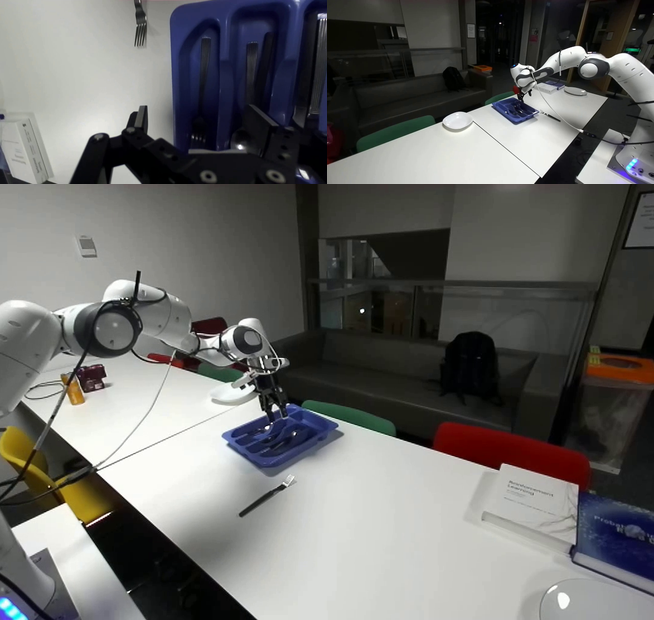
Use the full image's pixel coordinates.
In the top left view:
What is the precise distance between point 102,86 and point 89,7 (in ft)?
0.53

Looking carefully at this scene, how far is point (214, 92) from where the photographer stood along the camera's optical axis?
27.8 cm

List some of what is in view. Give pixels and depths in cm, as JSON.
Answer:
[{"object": "ribbed handle", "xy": [251, 59], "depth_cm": 24.5}, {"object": "plain dark handle", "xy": [265, 56], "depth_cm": 23.4}, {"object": "spoon", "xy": [240, 141], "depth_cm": 26.1}, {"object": "blue tray", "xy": [226, 74], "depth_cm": 25.1}]

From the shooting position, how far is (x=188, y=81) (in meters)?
0.29

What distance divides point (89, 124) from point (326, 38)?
471mm

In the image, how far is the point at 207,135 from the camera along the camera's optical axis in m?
0.30

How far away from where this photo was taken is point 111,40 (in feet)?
1.15

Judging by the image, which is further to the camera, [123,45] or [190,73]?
[123,45]

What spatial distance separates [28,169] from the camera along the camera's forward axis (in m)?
0.60

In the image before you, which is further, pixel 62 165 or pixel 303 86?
pixel 62 165

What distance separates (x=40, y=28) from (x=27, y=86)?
0.20 meters

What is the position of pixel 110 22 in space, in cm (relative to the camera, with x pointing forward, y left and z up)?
(33.9, 9.7, 13.4)

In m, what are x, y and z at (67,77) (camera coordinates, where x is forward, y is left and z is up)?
(0.441, 0.237, 0.035)

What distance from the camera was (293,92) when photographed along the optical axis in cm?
22.8

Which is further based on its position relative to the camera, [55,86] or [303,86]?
[55,86]

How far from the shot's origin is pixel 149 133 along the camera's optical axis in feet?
1.19

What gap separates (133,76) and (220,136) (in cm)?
19.2

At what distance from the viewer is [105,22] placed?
1.132 feet
